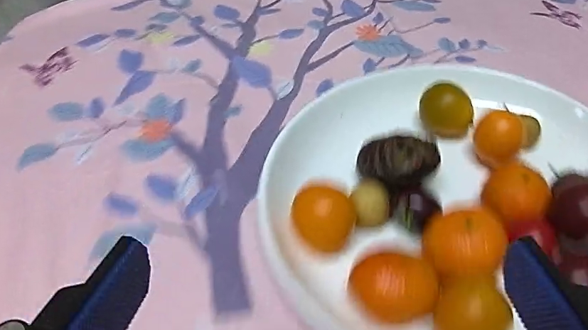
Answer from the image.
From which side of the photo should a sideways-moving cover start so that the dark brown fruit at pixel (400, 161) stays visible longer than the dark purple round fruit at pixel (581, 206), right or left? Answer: right
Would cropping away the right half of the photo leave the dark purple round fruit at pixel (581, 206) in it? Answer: no
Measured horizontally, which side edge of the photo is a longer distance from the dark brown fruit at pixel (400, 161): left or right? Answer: left
